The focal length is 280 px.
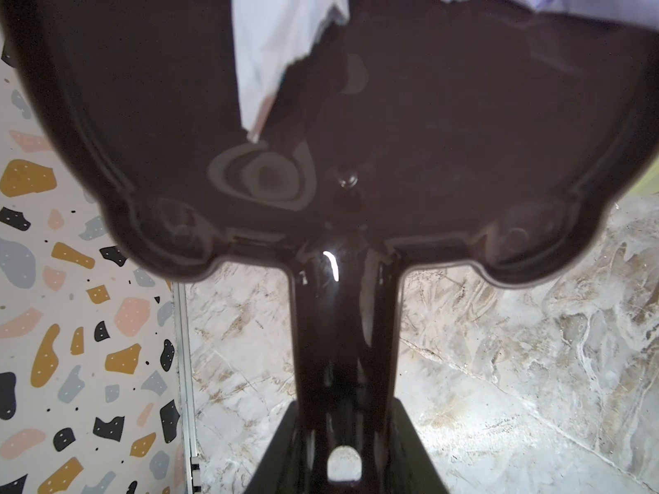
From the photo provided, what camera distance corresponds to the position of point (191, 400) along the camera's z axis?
1.430 ft

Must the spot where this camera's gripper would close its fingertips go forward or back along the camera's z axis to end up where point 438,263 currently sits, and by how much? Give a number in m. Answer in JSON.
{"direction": "back", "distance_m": 0.018}

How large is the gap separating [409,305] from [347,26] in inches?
13.59

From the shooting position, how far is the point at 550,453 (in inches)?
11.77

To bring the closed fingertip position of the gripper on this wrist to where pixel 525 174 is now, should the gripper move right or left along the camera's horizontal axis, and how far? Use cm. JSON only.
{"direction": "right", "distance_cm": 4.5}

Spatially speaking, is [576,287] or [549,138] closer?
[549,138]

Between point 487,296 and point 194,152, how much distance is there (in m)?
0.371

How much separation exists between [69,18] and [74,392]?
44.9 cm

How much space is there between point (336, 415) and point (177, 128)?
0.263 feet

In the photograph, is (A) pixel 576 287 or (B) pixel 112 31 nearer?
(B) pixel 112 31

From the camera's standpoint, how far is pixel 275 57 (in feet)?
0.211

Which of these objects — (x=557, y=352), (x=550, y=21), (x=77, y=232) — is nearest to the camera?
(x=550, y=21)

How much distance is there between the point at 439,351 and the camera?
34.9 centimetres

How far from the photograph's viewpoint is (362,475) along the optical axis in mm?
60

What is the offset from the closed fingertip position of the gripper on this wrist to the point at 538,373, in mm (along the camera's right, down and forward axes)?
(250, 88, 224)

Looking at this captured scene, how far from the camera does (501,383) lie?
32.4 cm

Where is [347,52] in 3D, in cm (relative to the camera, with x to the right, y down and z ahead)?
(0.4, -4.1, 6.4)

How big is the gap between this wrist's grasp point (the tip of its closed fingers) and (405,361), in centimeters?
29.8

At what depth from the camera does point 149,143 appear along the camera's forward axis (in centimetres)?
7.2

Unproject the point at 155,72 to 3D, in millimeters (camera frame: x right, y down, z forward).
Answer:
(-40, -38, 68)

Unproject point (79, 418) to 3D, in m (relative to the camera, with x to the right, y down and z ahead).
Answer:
(-0.315, 0.204, 0.354)

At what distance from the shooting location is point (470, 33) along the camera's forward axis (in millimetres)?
62

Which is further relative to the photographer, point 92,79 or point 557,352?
point 557,352

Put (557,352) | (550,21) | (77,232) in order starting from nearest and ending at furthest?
(550,21), (557,352), (77,232)

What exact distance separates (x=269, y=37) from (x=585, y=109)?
75 mm

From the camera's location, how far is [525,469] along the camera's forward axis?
0.303 metres

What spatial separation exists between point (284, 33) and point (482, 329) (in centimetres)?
37.3
